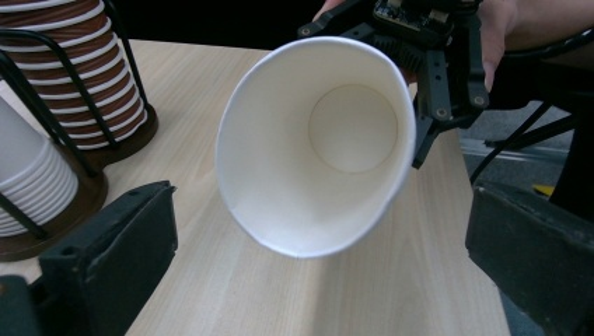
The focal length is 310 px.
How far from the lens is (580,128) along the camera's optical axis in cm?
34.5

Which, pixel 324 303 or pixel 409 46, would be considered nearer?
pixel 409 46

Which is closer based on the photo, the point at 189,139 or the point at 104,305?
the point at 104,305

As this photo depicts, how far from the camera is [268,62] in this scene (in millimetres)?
115

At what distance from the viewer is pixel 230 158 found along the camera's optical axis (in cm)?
12.3

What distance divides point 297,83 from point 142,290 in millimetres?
99

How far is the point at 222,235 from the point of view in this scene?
0.808 ft

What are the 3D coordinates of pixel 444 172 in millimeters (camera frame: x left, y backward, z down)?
(-146, -299, 4)

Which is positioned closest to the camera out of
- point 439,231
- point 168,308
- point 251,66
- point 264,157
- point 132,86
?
point 264,157

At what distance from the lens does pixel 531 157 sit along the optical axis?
123.4 cm

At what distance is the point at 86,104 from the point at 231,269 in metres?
0.19

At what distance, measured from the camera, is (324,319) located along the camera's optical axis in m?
0.20

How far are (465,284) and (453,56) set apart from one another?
16.0cm

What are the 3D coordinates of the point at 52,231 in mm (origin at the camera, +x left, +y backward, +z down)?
(190, -235, 49)

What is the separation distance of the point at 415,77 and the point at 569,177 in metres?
0.33

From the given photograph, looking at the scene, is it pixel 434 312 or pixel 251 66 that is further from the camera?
pixel 251 66

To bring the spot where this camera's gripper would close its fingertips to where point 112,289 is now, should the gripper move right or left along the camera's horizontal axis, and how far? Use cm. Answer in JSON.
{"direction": "left", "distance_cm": 4.8}

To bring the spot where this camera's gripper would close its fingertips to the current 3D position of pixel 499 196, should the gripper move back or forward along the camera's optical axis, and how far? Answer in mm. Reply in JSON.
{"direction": "back", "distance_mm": 38}

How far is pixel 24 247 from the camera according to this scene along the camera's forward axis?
0.23 metres

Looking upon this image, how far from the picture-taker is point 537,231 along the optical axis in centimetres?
6.6

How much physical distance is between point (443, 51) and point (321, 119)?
88mm

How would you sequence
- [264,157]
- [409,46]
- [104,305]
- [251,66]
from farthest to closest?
[251,66], [409,46], [264,157], [104,305]

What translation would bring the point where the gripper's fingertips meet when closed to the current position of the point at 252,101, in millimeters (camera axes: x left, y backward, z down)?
(28, -11, -35)

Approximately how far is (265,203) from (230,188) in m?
0.02

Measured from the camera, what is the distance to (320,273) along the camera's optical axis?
225 millimetres

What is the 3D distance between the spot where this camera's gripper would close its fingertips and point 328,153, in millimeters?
61

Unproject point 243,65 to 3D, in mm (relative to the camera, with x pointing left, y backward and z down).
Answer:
(79, -443, -151)
